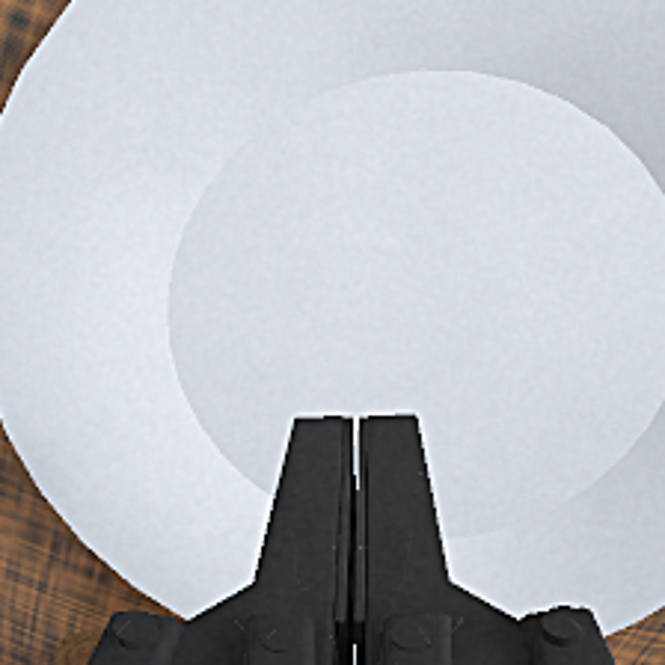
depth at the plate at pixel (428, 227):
7.2 in
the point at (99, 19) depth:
6.1 in
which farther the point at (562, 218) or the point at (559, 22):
the point at (562, 218)
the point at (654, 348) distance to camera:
7.6 in
